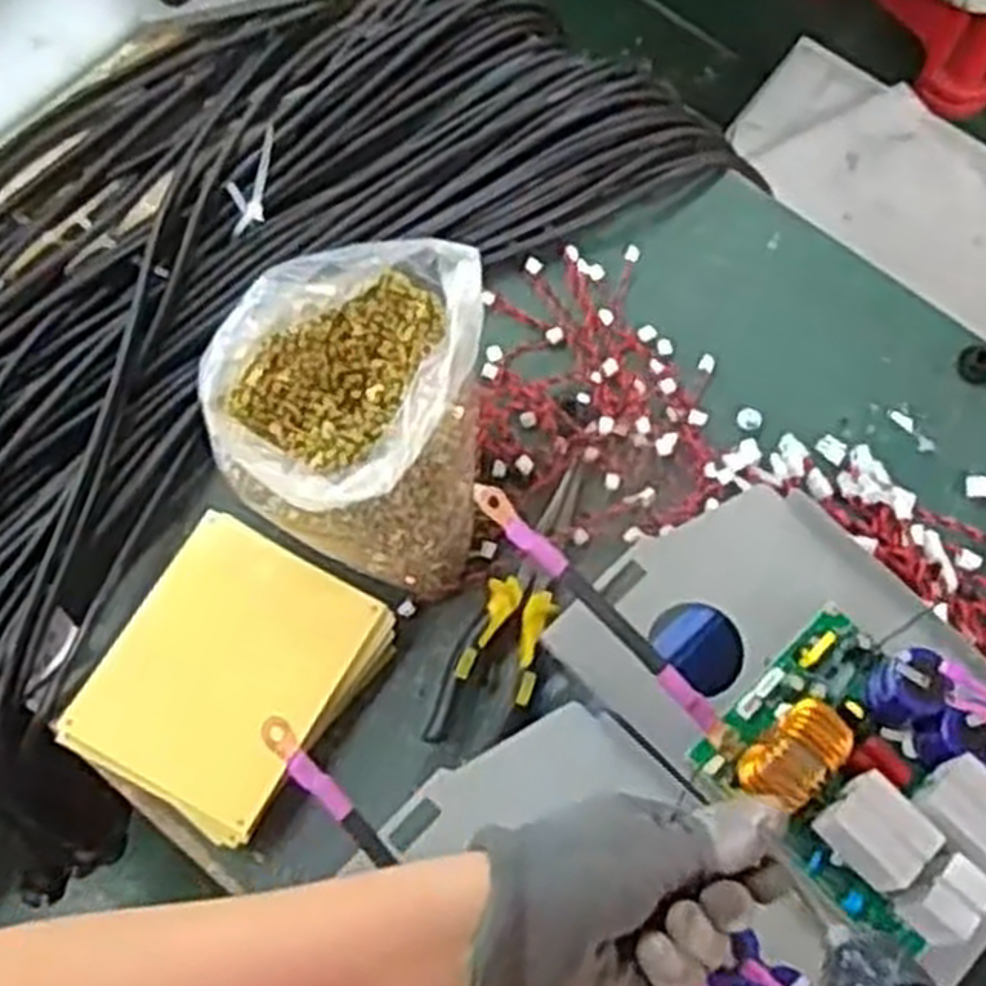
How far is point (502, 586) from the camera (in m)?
0.741
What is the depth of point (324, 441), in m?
0.652
